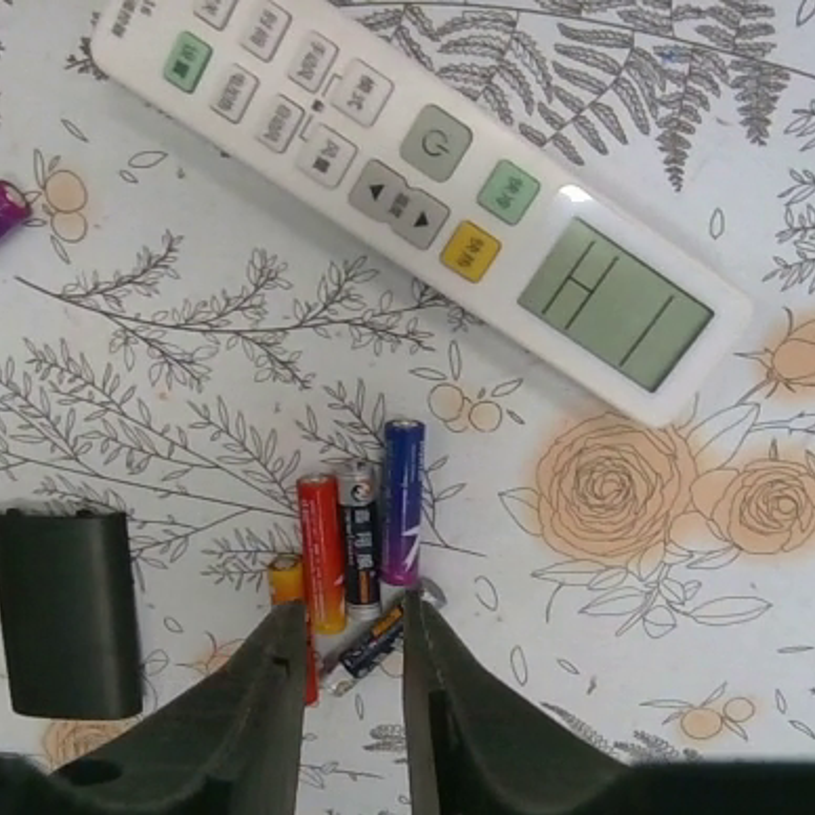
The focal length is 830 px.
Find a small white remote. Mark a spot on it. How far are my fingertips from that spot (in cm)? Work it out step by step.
Where the fingertips would meet: pixel (354, 619), depth ≈ 14.9 cm
Small white remote: pixel (284, 82), depth ≈ 16.7 cm
Ahead = object depth − fingertip depth = 16.7 − 14.9 = 1.8 cm
Right of the fingertips ≈ -1.4 cm
Down from the fingertips ≈ -10.7 cm
Distance = √(ahead² + right² + down²) = √(1.8² + (-1.4)² + (-10.7)²) = 10.9 cm
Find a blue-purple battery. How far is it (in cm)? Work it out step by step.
Location: (406, 435)
Opposite edges: (400, 584), (405, 419)
Size in pixels = √((405 − 400)² + (584 − 419)²) = 165 px
Real size ≈ 4.3 cm
Depth = focal length × real size / size in pixels = 830 × 4.3 / 165 = 21.6 cm
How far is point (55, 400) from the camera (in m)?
0.216
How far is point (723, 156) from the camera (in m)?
0.182
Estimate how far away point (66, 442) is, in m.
0.220
